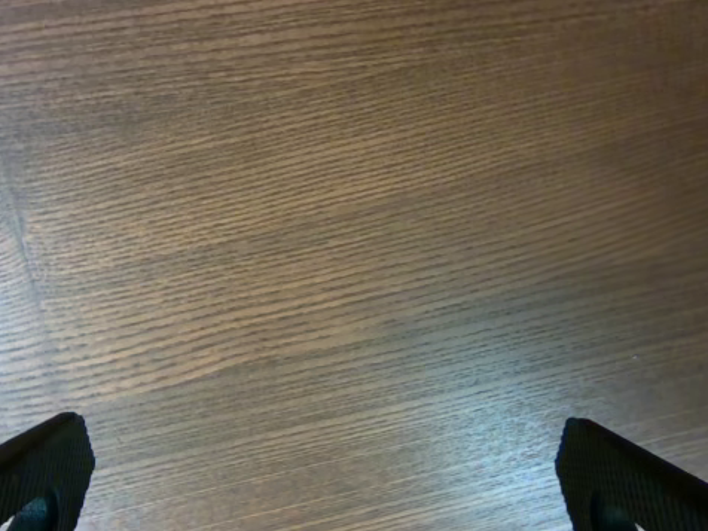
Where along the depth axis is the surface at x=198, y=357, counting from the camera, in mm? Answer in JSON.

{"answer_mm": 191}

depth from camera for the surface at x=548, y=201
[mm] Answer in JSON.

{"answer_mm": 212}

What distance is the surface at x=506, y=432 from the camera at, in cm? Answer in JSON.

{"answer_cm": 22.1}

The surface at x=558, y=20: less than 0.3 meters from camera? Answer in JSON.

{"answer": true}

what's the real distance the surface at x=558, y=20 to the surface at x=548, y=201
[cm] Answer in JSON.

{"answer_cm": 7.5}

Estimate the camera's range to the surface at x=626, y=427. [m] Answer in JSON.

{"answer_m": 0.233}

